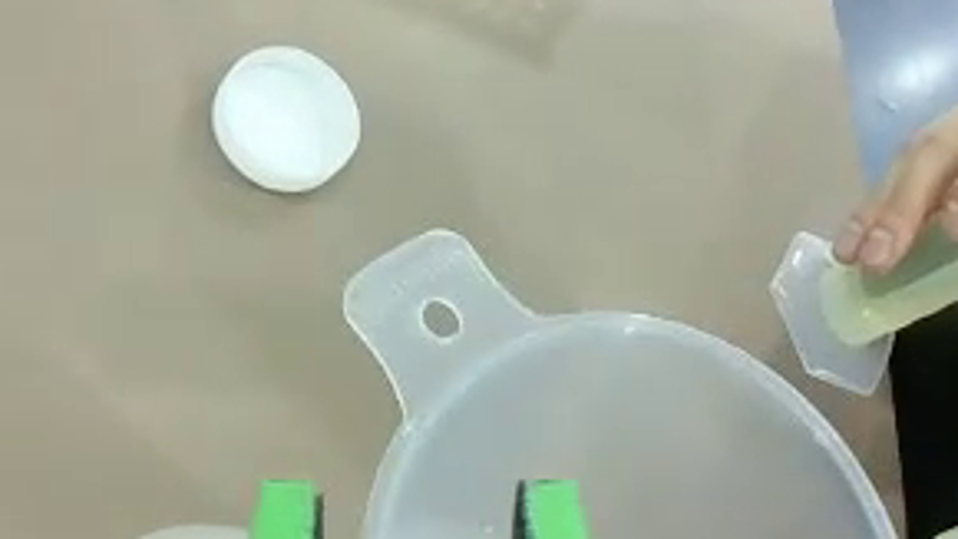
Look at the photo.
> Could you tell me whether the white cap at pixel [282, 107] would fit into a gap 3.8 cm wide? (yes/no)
no
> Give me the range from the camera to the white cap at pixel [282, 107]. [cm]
about 42.8 cm
